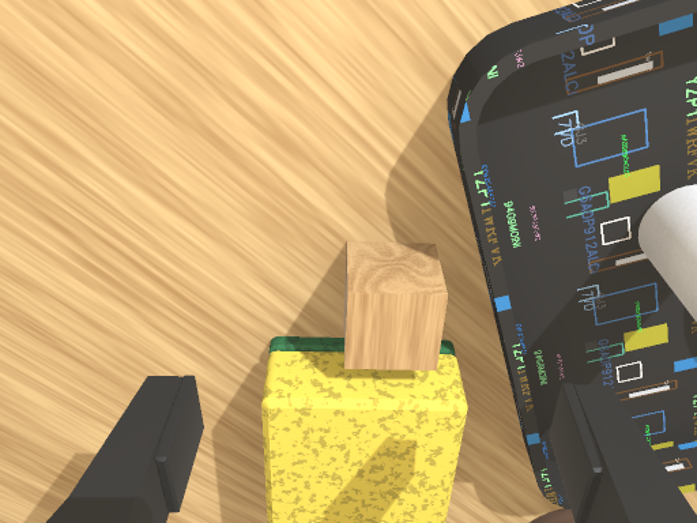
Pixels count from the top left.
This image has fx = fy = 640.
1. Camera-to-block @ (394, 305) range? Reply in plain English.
The camera sees the block @ (394, 305) at a depth of 164 mm.
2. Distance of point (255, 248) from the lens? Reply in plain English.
The range from the camera to point (255, 248) is 184 mm.
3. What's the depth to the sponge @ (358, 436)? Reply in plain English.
The z-distance from the camera to the sponge @ (358, 436) is 184 mm.
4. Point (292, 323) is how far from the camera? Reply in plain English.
The distance between the lens and point (292, 323) is 199 mm.
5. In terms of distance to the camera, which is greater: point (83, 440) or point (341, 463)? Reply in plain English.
Between point (341, 463) and point (83, 440), the one that lies farther from the camera is point (83, 440).
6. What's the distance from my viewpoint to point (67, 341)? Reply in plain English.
The depth of point (67, 341) is 201 mm.
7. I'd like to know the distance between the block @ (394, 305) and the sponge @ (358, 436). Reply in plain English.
The 3D distance between the block @ (394, 305) and the sponge @ (358, 436) comes to 45 mm.
